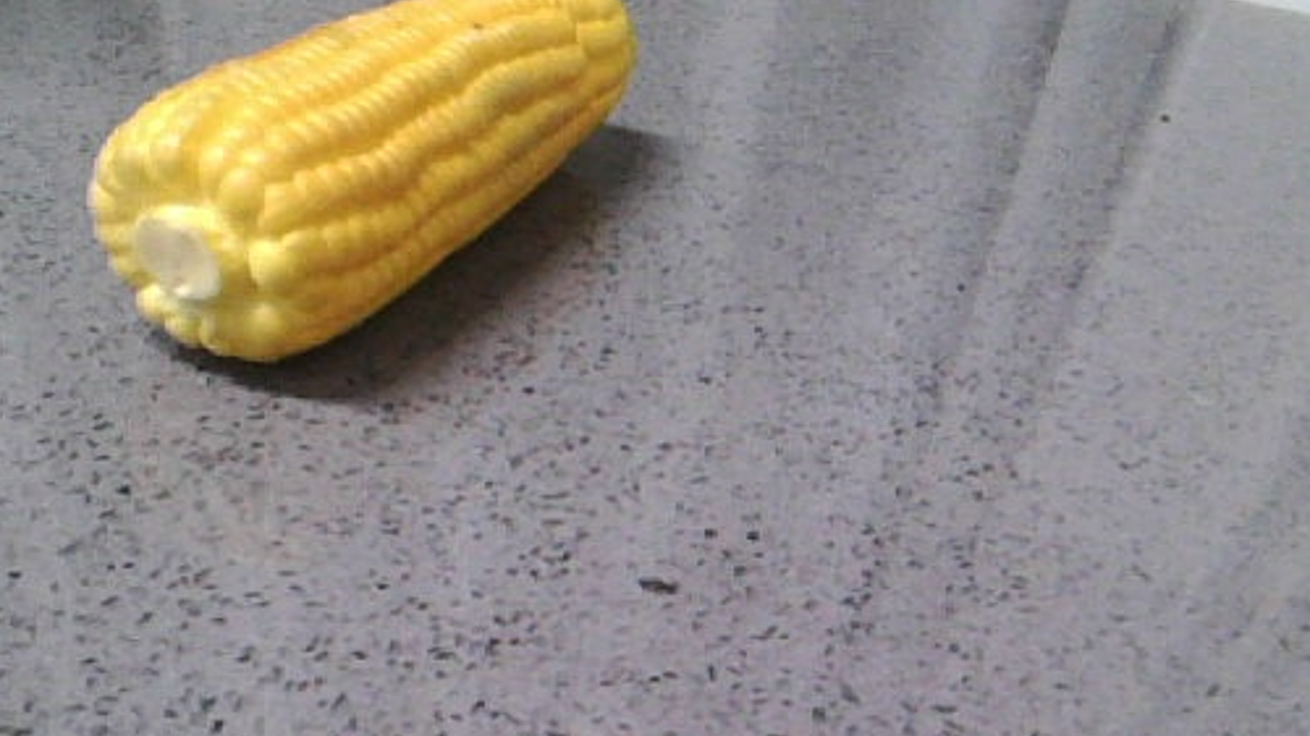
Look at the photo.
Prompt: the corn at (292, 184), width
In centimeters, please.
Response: approximately 4.8 cm

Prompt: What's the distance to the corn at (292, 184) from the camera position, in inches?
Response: approximately 8.3 in

